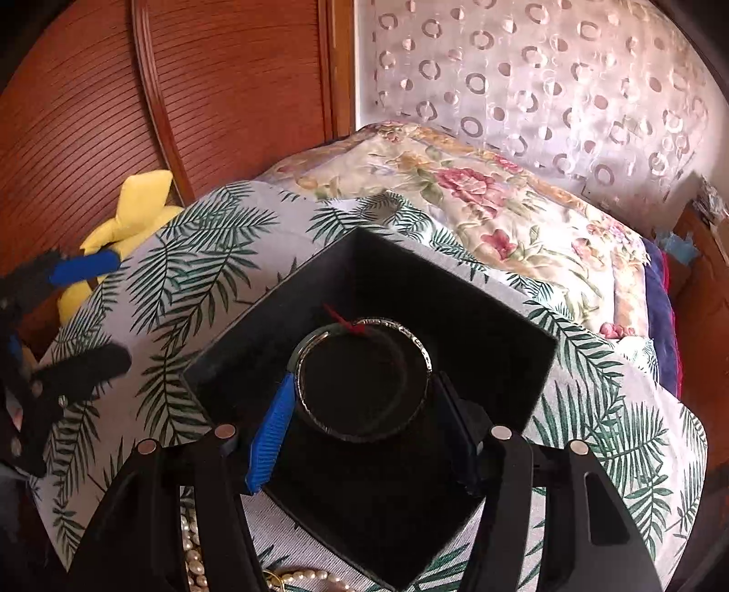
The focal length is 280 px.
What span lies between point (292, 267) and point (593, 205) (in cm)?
198.6

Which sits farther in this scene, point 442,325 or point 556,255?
point 556,255

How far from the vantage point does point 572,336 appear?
17.1 centimetres

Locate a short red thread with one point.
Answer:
[357,329]

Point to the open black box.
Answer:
[501, 328]

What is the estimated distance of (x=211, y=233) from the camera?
0.254m

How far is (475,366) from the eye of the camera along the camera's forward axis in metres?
0.142

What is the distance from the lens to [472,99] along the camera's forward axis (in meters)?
1.311

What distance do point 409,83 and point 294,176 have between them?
56.67 inches

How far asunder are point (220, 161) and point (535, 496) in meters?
1.012

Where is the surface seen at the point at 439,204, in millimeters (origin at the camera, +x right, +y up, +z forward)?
(216, 292, 740)

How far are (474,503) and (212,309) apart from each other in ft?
0.683

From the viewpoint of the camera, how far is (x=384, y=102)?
1.650m

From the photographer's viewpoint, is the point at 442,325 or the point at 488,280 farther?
the point at 488,280

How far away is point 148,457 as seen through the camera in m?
0.054

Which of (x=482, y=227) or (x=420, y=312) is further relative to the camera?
(x=482, y=227)

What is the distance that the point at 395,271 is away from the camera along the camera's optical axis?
5.96 inches

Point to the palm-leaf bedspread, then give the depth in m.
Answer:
(182,283), 0.214 m

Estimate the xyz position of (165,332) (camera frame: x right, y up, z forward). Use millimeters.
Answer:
(-158, -20, 184)

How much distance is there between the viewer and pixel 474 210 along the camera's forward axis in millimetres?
735
